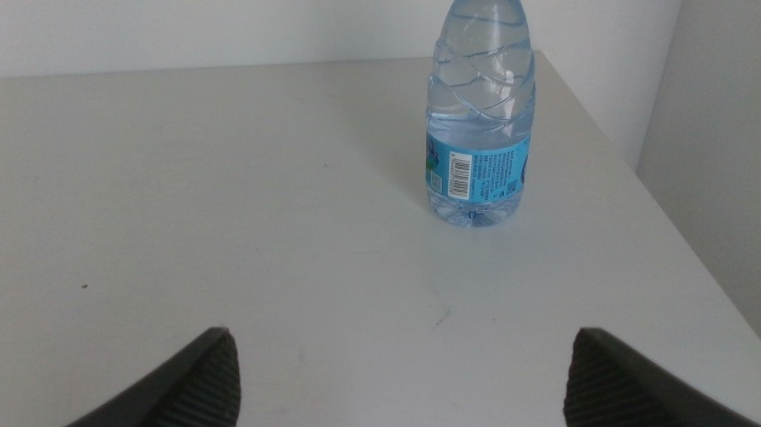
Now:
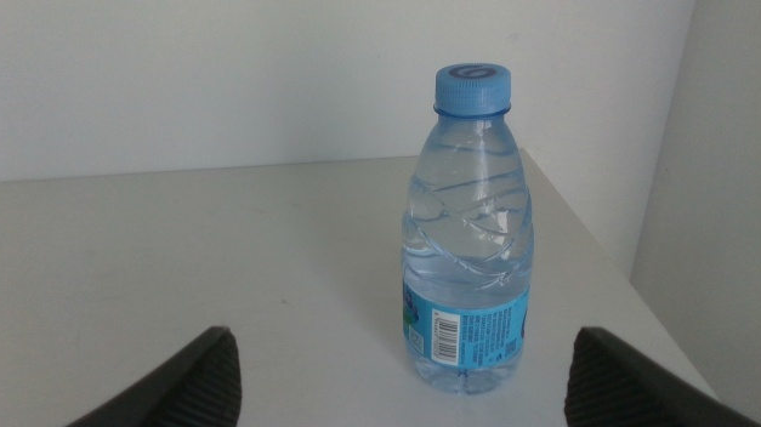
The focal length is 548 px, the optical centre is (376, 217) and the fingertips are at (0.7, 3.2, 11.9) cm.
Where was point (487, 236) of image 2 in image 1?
[496, 85]
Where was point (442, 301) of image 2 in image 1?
[458, 144]
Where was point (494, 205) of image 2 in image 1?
[503, 63]
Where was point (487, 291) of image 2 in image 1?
[494, 134]
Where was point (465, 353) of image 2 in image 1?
[474, 189]
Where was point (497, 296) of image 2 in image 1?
[502, 139]
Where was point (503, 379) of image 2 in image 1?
[504, 217]
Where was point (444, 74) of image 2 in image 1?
out of view
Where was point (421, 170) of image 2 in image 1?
[444, 37]
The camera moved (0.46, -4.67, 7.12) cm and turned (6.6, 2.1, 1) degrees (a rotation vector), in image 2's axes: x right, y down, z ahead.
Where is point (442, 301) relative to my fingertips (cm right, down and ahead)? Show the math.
Match in image 1: (458, 144)
Lens distortion: small
Without the rotation = (458, 144) rotated by (-6.6, -2.1, -1) degrees = (436, 207)
Shift in y = 207 - 301 = -94 px
Pixels from centre = 207 - 217 = -10 px
Depth = (focal length * move down - pixels from centre * move ahead) / shift = (548 * (-4.67) - (-10) * 7.12) / (-94) = (-2559.16 - (-71.2)) / (-94) = -2487.96 / (-94) = 26.5 cm
Right of the camera = (x - centre x) * depth / focal length = (442 - 376) * 26.5 / 548 = 3.2 cm
Down from the camera = (y - centre y) * depth / focal length = (301 - 217) * 26.5 / 548 = 4.1 cm
From the fingertips = (right, down, depth) - fingertips = (3.2, 4.1, 26.5) - (0.7, 3.2, 11.9) = (2.5, 0.9, 14.6) cm
Between the fingers? no
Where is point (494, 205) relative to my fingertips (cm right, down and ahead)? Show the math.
Match in image 1: (503, 63)
Lens distortion: small
Without the rotation = (503, 63) rotated by (-6.6, -2.1, -1) degrees = (477, 128)
Shift in y = 128 - 205 = -77 px
Pixels from centre = 128 - 217 = -89 px
Depth = (focal length * move down - pixels from centre * move ahead) / shift = (548 * (-4.67) - (-89) * 7.12) / (-77) = (-2559.16 - (-633.68)) / (-77) = -1925.48 / (-77) = 25.0 cm
Right of the camera = (x - centre x) * depth / focal length = (494 - 376) * 25.0 / 548 = 5.4 cm
Down from the camera = (y - centre y) * depth / focal length = (205 - 217) * 25.0 / 548 = -0.5 cm
From the fingertips = (right, down, depth) - fingertips = (5.4, -0.5, 25.0) - (0.7, 3.2, 11.9) = (4.7, -3.7, 13.1) cm
Between the fingers? no
